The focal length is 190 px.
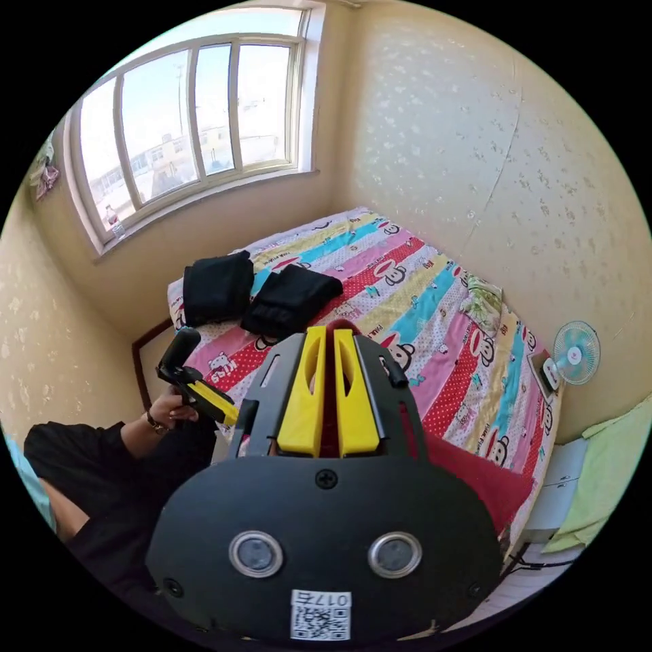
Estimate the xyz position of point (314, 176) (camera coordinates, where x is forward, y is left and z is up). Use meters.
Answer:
(1.292, 0.103, 1.323)

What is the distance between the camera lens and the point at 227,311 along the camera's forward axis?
66.3 cm

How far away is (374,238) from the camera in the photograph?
1.155 m

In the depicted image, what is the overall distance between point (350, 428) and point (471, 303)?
112.4cm

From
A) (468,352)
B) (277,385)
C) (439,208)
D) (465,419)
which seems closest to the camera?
(277,385)

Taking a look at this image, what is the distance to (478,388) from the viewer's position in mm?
642

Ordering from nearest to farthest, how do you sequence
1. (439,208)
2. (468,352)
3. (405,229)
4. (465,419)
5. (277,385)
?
(277,385), (465,419), (468,352), (439,208), (405,229)

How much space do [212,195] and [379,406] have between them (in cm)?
151.0

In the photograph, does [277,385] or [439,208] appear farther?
[439,208]

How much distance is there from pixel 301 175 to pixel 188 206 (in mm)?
901

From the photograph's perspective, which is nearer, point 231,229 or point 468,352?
point 468,352

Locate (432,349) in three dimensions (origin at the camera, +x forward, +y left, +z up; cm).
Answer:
(73.5, -44.7, -7.0)

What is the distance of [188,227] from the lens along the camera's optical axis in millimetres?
974

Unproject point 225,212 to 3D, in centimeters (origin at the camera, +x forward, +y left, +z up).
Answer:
(108.2, 71.7, 84.8)

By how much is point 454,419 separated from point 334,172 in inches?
77.70

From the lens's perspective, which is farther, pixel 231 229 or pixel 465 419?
pixel 231 229

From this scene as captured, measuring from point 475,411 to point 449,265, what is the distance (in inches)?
36.56

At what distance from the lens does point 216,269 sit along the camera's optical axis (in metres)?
0.683

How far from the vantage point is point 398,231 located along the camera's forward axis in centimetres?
123.1

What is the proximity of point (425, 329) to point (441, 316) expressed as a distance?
147 millimetres

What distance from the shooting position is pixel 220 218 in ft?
3.554

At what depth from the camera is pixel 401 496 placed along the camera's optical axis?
39 millimetres

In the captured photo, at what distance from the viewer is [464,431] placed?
0.544m
